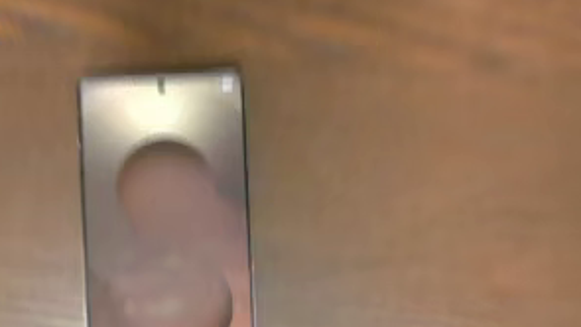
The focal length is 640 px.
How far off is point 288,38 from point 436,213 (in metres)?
0.113

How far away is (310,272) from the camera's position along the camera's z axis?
1.018 ft

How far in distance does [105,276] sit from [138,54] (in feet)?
0.342

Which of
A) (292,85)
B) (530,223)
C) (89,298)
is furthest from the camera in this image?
(530,223)

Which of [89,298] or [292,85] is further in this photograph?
[292,85]

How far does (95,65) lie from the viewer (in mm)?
293

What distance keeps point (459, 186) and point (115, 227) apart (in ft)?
0.552

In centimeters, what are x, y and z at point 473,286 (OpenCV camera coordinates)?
(9.0, 6.1, 32.4)

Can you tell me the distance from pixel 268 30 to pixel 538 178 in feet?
0.508

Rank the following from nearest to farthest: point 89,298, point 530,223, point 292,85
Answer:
1. point 89,298
2. point 292,85
3. point 530,223

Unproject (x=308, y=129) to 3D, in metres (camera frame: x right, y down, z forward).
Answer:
(0.008, -0.017, 0.310)

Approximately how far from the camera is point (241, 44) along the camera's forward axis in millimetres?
305

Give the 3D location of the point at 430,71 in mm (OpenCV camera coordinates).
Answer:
(69, -46, 321)

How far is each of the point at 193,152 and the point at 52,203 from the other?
0.070m

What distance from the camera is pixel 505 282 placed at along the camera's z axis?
327 mm

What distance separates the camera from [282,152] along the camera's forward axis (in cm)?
30.8

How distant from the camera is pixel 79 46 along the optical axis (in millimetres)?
292

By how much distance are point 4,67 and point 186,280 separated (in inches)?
5.08

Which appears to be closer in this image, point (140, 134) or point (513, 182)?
point (140, 134)

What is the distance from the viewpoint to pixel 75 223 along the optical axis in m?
0.292

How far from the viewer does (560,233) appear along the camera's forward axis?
33.2 cm

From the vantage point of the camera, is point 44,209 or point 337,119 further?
point 337,119

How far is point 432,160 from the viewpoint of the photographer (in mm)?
321
